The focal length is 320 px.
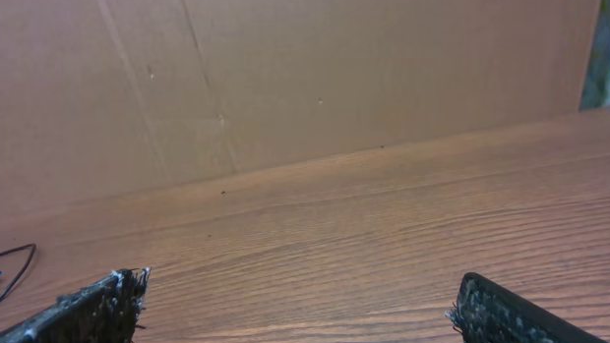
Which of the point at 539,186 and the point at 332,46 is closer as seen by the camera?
the point at 539,186

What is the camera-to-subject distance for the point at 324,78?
578 millimetres

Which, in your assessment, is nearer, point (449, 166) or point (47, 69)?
point (449, 166)

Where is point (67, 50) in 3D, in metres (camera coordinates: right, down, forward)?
(-0.427, -0.217, 0.565)

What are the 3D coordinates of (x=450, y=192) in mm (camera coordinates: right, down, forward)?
(203, 29, 446)

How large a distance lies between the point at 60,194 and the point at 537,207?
2.844 ft

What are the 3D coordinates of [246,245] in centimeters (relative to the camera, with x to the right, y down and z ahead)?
(-7.9, 10.0, 43.2)

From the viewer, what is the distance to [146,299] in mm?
376

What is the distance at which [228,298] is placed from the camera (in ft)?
1.150

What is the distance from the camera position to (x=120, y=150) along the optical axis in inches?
25.32

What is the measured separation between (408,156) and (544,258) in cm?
28.6

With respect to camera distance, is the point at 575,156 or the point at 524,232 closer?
the point at 524,232

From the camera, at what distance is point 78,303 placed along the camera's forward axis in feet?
0.232

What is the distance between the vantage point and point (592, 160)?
44.2cm

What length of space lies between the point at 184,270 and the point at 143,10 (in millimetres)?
440

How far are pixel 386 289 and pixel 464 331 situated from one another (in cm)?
24.1

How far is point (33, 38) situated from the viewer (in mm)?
558

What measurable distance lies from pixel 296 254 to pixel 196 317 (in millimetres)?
131

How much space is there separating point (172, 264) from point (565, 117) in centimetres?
71.0

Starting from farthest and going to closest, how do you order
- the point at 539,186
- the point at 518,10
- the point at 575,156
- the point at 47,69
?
1. the point at 47,69
2. the point at 518,10
3. the point at 575,156
4. the point at 539,186

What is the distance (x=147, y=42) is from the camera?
55.9 centimetres

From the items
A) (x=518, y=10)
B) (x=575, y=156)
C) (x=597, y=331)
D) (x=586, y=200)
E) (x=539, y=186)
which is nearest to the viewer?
(x=597, y=331)

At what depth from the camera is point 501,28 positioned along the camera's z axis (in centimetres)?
54.0
